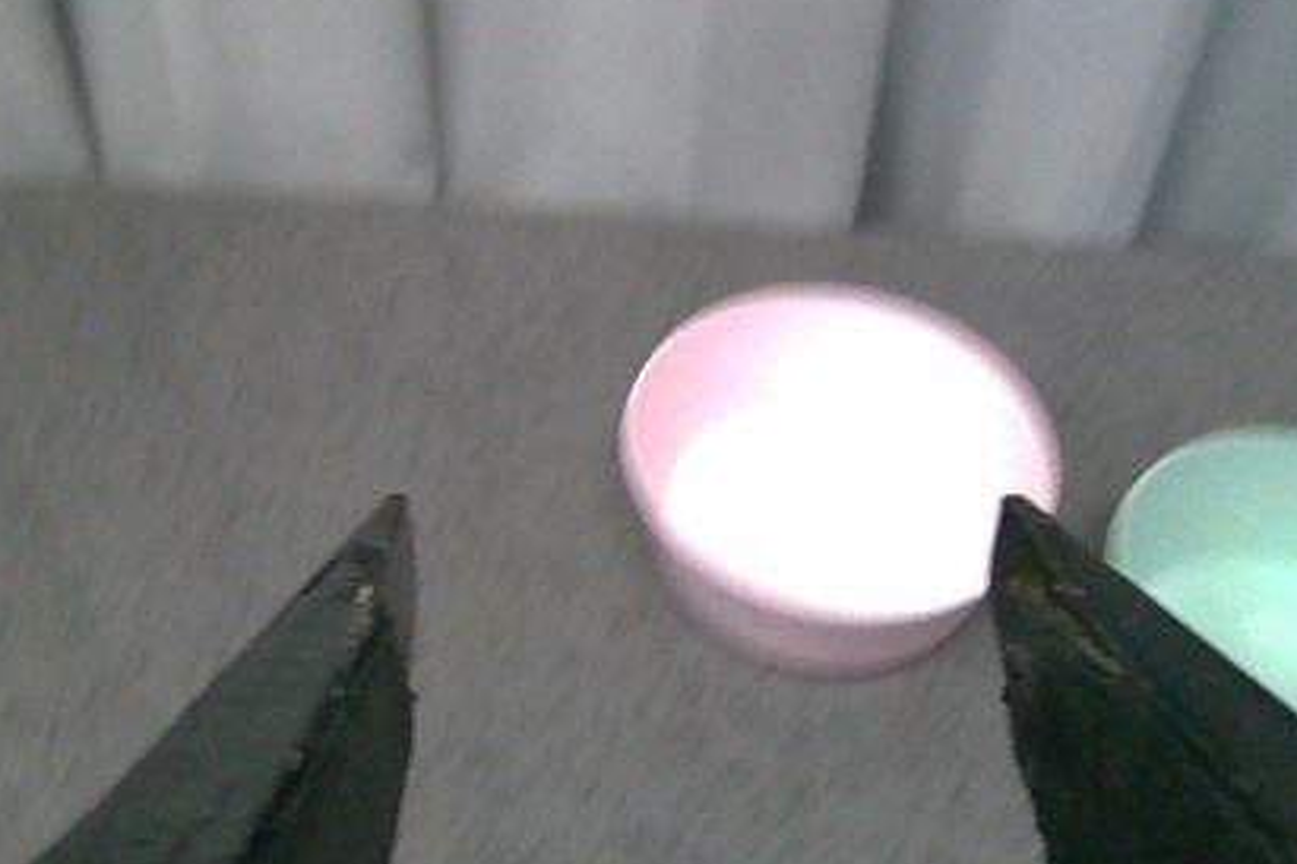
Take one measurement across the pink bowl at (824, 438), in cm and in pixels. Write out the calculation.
Actual size ~ 12.1 cm
Opposite edges: (703, 621), (942, 318)
Size in pixels = sqrt((942 - 703)**2 + (621 - 318)**2) = 386 px
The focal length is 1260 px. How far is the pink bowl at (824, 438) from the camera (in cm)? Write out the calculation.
Depth = focal length * actual size / size in pixels = 1260 * 12.1 / 386 = 39.5 cm
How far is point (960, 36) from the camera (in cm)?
46.8
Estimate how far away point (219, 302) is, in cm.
49.8
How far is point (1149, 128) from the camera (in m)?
0.462
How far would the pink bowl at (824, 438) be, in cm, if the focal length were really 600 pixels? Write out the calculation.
Depth = focal length * actual size / size in pixels = 600 * 12.1 / 386 = 18.8 cm
